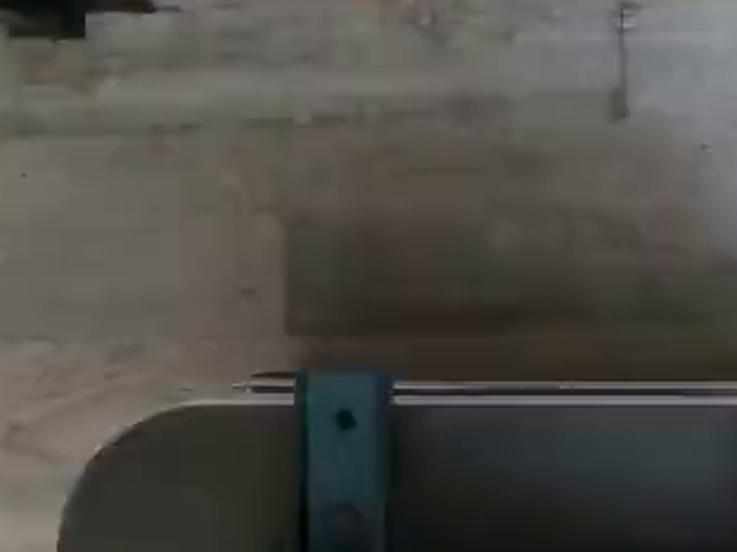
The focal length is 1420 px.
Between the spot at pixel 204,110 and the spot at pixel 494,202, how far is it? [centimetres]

21

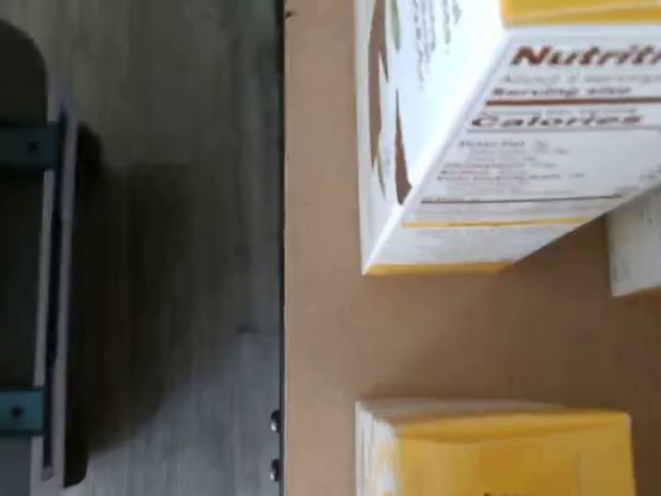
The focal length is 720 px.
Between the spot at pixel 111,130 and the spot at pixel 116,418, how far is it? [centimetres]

40

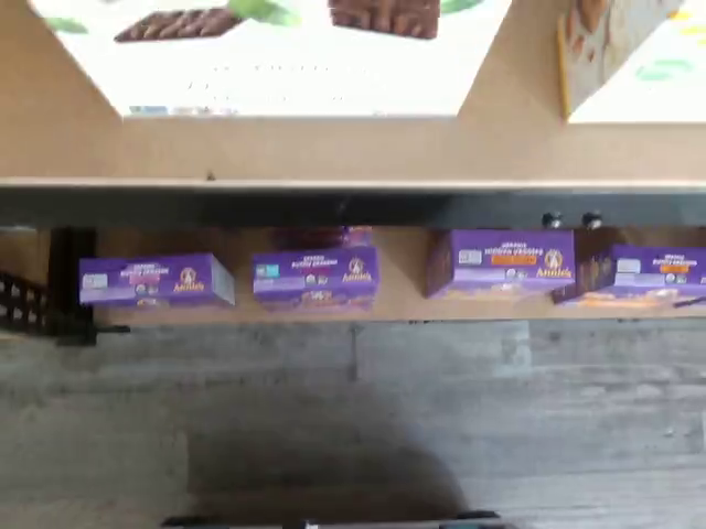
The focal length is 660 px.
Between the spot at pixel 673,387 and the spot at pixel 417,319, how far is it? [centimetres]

40

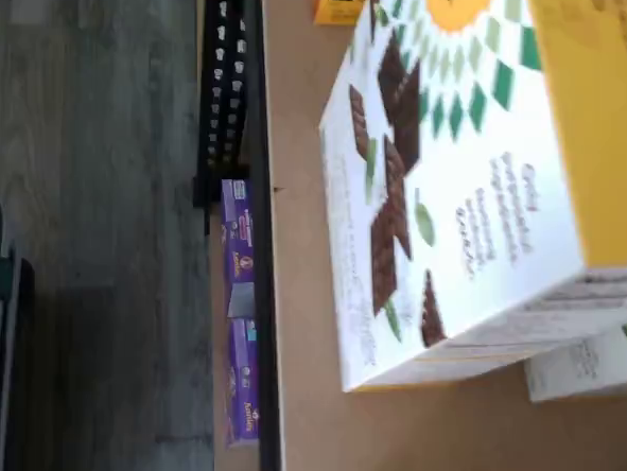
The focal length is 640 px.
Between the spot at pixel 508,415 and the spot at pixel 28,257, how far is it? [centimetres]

88

